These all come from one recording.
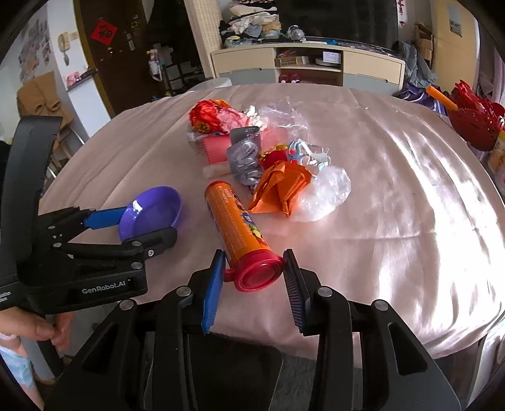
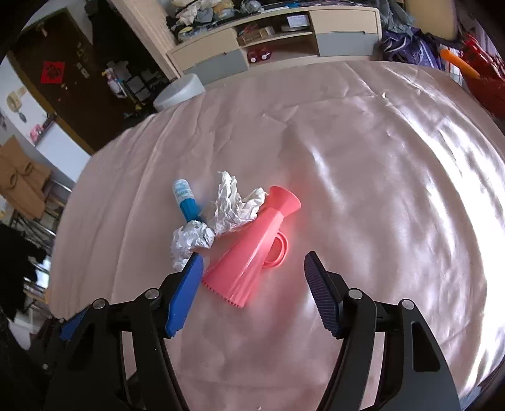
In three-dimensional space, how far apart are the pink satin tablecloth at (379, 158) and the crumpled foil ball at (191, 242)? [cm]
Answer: 18.4 cm
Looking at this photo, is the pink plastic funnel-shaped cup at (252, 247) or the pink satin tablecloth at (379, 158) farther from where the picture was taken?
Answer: the pink satin tablecloth
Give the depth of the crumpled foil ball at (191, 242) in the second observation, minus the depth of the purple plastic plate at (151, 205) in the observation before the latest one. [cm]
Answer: -5.5 cm
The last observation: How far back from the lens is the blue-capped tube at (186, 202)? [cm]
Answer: 18.6 cm
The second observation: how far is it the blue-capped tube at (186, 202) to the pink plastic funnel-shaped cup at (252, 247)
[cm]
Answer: 9.3 cm
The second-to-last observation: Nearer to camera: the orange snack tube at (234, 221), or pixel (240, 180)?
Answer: the orange snack tube at (234, 221)
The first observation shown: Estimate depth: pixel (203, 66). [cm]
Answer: 121.0 cm
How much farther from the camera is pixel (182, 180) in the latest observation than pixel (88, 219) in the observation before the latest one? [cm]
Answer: 7.2 cm
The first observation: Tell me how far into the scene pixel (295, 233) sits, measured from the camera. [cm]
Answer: 15.4 cm
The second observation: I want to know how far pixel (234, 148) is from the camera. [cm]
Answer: 22.3 cm
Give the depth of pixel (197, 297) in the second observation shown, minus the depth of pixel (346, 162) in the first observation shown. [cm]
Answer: -5.1 cm
